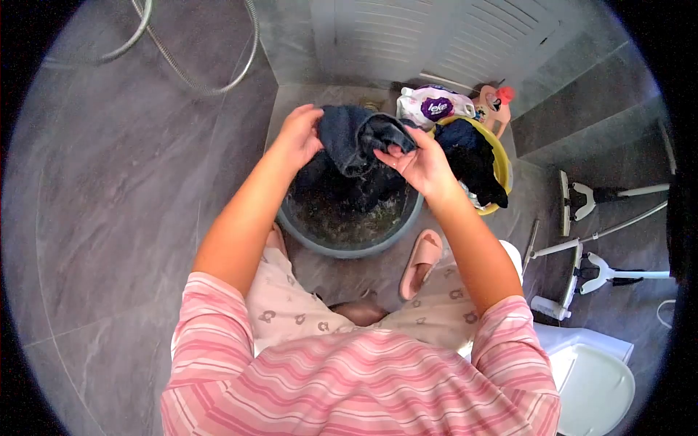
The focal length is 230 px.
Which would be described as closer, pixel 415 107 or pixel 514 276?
pixel 514 276

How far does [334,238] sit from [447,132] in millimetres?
534

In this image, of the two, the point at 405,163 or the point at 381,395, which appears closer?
the point at 381,395

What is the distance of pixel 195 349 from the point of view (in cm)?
16.9

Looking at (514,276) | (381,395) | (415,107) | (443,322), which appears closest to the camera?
(381,395)

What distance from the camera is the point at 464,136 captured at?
0.68 metres

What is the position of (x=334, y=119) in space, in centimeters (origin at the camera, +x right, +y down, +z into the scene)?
(-1.6, -18.6, 35.5)

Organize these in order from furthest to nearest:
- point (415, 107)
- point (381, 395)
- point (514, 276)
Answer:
1. point (415, 107)
2. point (514, 276)
3. point (381, 395)

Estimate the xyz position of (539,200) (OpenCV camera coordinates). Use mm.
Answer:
(954, -132, 779)

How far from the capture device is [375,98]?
800 millimetres

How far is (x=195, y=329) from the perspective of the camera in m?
0.19

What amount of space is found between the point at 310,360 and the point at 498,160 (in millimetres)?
897

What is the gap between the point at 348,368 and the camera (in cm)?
28.1

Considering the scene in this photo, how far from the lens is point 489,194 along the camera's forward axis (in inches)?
26.91

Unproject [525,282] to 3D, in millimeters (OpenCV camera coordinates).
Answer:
(909, 278, 821)

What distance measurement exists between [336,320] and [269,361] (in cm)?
26.3

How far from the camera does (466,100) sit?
590 mm

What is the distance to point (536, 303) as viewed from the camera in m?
0.77

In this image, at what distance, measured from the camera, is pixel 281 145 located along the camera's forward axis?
301mm

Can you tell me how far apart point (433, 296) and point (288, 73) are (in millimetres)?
984

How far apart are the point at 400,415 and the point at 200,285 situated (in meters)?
0.30

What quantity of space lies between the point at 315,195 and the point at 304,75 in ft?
1.83
